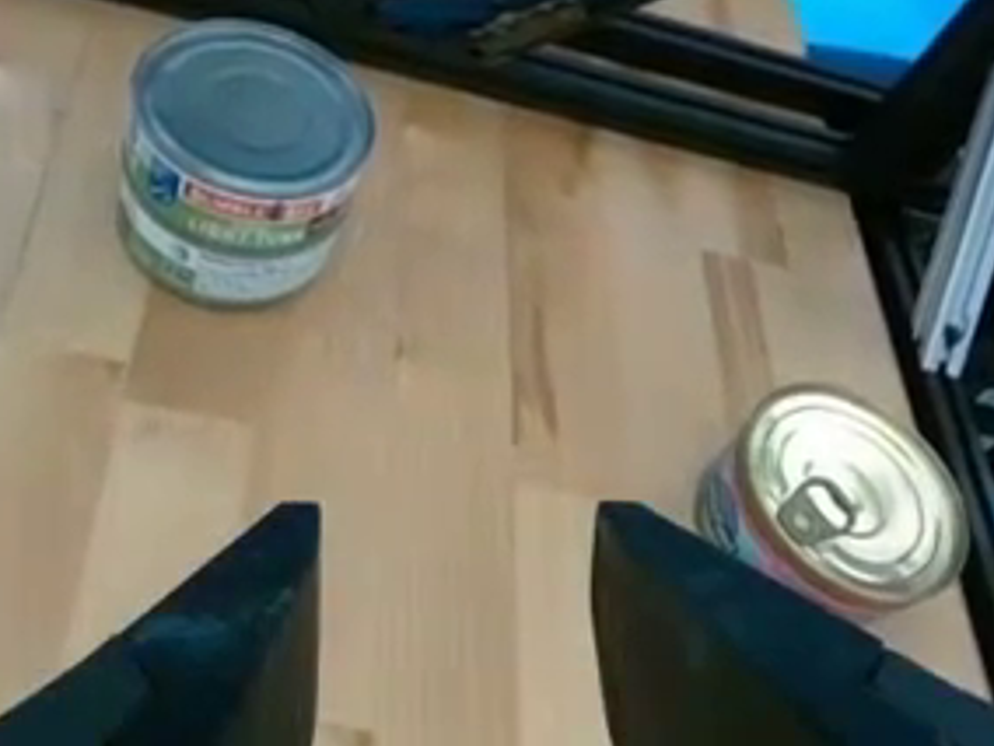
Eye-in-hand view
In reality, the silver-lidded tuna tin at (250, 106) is 7.5 centimetres wide.
